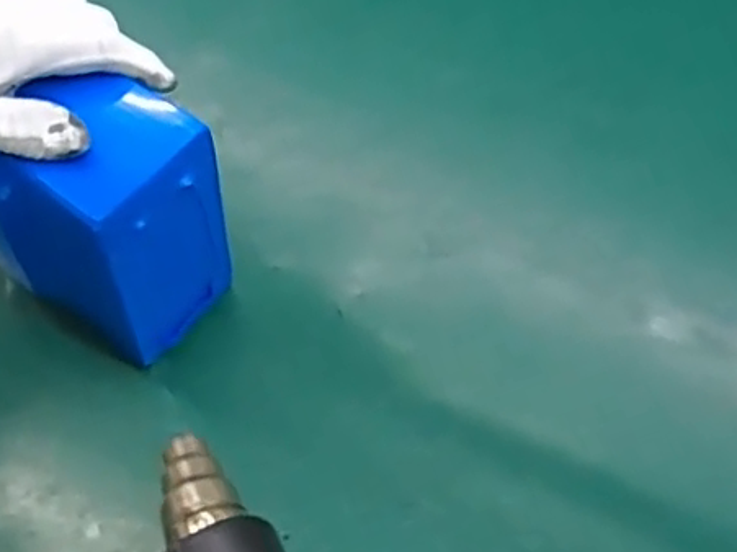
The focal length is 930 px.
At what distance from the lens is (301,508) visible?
460 mm

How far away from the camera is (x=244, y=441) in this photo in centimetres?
47.8

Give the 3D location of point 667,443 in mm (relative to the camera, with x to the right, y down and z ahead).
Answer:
(158, 91, 533)

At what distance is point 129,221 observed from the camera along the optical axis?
394mm

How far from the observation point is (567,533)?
1.589ft

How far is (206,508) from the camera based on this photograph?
37.1 centimetres

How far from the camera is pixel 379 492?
0.467 m

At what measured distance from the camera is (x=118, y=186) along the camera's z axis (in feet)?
1.275

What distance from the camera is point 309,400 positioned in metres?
0.489

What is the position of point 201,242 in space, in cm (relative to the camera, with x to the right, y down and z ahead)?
(-8.4, -1.7, 45.5)

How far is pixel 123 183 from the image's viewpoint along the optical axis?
1.276 feet

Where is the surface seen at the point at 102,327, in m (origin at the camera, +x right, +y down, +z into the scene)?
(-0.144, 0.028, 0.485)
